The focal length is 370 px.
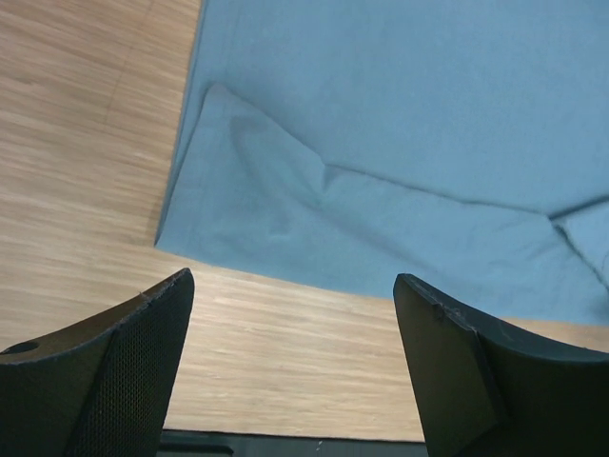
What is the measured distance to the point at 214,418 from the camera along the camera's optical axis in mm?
326

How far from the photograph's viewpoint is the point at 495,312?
0.409m

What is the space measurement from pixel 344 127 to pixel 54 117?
21.7 cm

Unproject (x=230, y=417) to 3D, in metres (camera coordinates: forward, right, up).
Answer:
(0.331, -0.067, -0.167)

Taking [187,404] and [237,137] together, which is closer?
[237,137]

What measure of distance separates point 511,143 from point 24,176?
42.7cm

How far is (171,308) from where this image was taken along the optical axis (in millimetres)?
119

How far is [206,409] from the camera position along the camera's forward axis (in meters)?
0.323

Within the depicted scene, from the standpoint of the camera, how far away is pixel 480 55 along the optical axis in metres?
0.352

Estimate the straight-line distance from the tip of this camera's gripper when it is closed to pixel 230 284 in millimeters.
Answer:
175

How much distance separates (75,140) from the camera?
0.260 m

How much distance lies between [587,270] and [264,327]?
1.300 ft

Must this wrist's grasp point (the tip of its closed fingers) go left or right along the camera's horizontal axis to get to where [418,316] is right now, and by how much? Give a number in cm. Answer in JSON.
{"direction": "right", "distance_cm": 3.9}

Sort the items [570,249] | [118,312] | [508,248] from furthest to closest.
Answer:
[570,249], [508,248], [118,312]

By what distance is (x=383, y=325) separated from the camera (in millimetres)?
366

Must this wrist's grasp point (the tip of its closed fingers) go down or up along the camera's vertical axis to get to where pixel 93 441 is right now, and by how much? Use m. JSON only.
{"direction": "down", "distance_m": 0.024}

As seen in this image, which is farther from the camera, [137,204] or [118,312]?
[137,204]

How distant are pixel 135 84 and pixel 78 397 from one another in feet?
0.833

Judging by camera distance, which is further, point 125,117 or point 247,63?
point 247,63

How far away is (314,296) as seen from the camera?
1.109ft

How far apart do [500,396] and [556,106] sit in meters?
0.425

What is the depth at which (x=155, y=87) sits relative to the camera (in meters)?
0.271

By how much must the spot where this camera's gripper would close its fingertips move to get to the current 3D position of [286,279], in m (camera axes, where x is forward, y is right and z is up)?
(0.177, -0.013, -0.024)

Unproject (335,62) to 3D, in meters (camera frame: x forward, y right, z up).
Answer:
(0.310, 0.025, 0.140)

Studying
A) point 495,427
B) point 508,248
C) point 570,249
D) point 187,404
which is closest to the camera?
point 495,427

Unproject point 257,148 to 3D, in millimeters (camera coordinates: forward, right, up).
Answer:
(300, -39, 66)

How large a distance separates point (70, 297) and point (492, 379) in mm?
293
